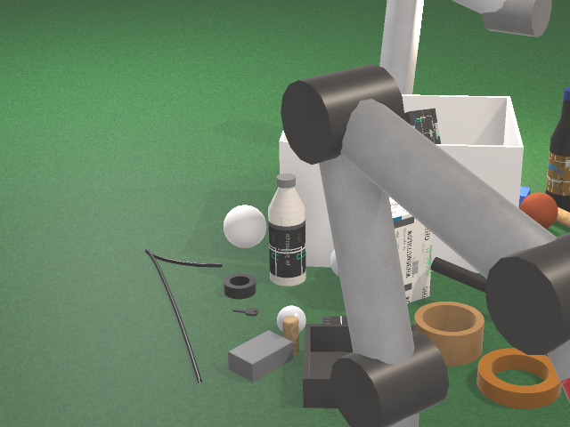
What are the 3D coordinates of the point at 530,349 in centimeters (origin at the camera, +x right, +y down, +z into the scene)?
(20.5, 11.4, 85.3)

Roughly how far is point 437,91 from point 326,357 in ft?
4.250

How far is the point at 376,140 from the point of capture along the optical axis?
978mm

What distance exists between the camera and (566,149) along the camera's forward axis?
181.7 centimetres

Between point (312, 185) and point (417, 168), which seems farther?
point (312, 185)

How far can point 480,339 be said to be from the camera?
4.666 feet

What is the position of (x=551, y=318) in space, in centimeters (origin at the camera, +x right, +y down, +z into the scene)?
(21.5, 8.5, 82.4)

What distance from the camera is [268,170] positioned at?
82.76 inches

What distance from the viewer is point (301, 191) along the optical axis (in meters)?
1.646

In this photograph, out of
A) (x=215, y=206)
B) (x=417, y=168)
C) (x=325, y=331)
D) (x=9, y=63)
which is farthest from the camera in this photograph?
(x=9, y=63)

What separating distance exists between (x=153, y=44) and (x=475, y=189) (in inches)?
89.51

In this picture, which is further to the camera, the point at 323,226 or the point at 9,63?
the point at 9,63

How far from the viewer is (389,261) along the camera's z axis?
1051mm

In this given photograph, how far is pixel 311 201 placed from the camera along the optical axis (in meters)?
1.651

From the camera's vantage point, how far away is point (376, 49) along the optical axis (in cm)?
296.1

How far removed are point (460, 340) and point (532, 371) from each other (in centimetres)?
10.6

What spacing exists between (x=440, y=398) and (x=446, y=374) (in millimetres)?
29
